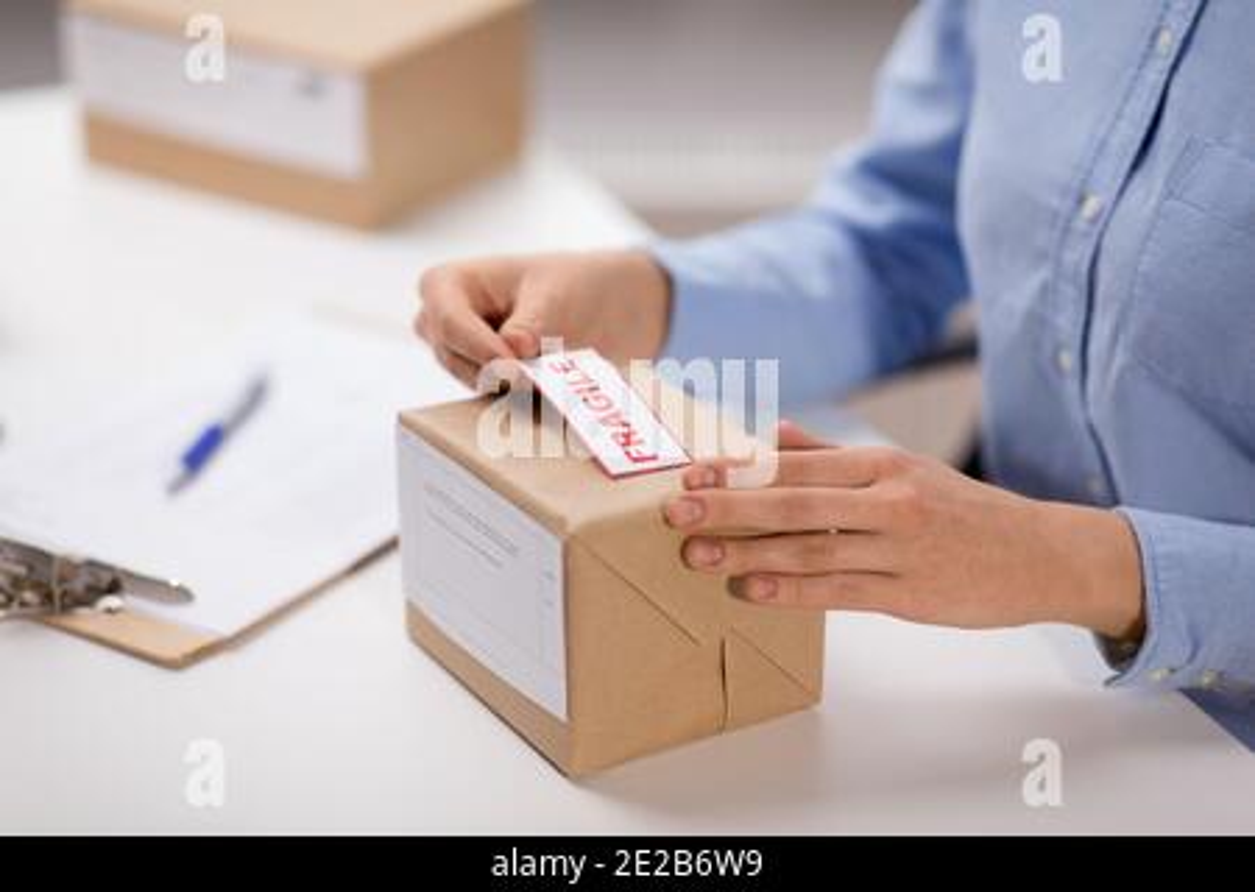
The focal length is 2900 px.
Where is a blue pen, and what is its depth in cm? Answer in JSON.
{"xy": [218, 433], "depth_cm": 156.0}
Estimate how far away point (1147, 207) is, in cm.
144.6
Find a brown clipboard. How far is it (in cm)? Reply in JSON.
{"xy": [179, 636], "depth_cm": 140.9}
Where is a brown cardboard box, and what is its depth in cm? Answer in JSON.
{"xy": [601, 597], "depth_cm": 127.7}
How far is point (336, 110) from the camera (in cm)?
183.3
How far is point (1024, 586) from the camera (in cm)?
133.4
